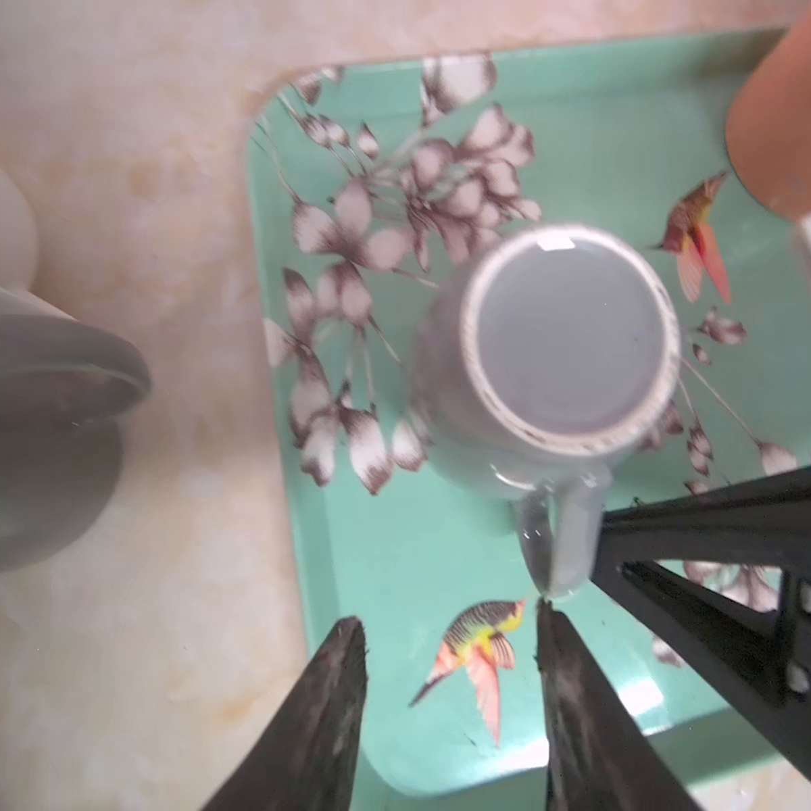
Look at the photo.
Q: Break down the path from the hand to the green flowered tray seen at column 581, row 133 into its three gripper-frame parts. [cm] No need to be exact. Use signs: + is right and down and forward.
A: (7, -9, 20)
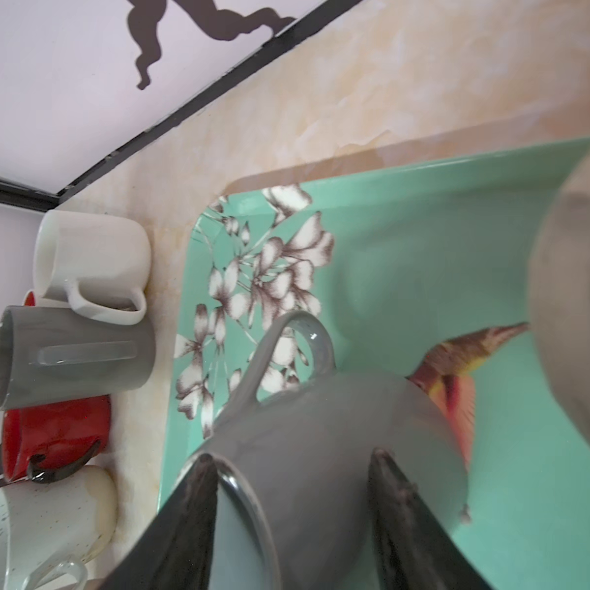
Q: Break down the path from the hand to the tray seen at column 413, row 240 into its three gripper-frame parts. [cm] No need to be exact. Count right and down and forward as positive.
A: (6, -3, 10)
